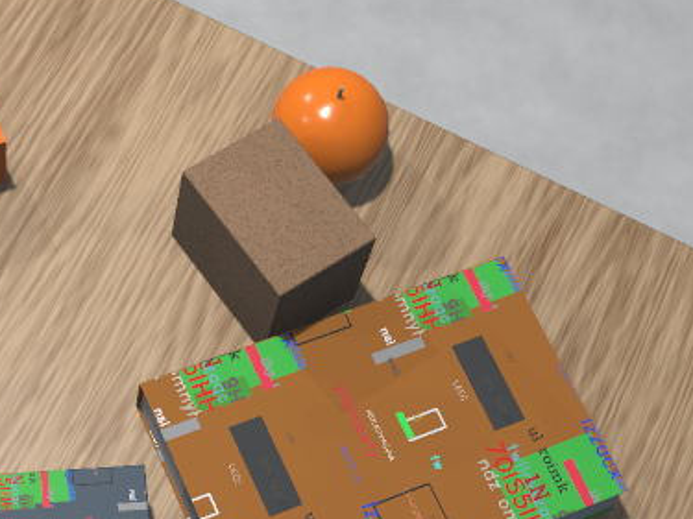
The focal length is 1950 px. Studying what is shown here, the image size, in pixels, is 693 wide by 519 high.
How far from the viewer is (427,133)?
1.176m

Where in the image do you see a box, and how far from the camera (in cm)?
(270, 233), 104.2 cm

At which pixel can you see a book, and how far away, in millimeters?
[376,451], 1041 millimeters

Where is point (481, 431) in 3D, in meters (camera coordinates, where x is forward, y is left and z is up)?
(1.057, -0.073, -0.093)

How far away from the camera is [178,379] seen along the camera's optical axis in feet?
3.418

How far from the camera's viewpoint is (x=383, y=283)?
3.686 ft

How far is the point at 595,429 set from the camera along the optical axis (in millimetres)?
1069

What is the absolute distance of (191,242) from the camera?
1095 mm

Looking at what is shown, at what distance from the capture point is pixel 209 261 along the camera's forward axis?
1.085 meters

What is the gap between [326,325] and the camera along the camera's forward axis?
1.071 metres

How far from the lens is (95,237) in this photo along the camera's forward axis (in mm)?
1107
